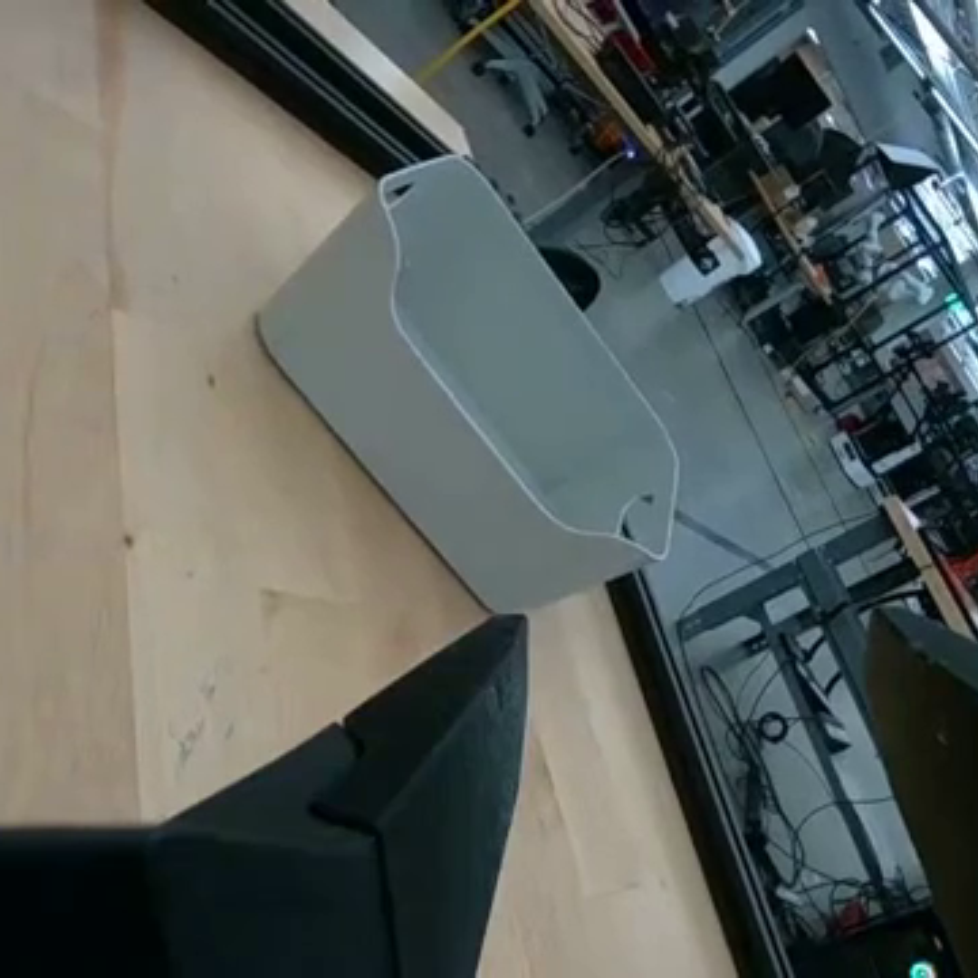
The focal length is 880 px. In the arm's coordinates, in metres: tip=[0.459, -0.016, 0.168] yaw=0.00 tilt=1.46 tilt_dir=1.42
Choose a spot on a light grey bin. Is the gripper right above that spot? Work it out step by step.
Light grey bin: pixel (580, 457)
Where the gripper would land: below the picture
Gap right in the picture ≈ 0.113 m
Gap up in the picture ≈ 0.354 m
Picture right, in the arm's axes = (cos(yaw), sin(yaw)) = (cos(0.00), sin(0.00)) = (1.000, 0.000)
Picture up, in the arm's axes = (-sin(yaw), cos(yaw)) = (0.000, 1.000)
Move = gap right × picture right + gap up × picture up = 0.113 × (1.000, 0.000) + 0.354 × (0.000, 1.000) = (0.113, 0.354) m
Goal = tip + move = (0.459, -0.016) + (0.113, 0.354) = (0.572, 0.338) m
Length of the move = √(0.113² + 0.354²) = 0.372 m
Lined up (within 0.02 m)? 0.372 ≥ 0.02, so no
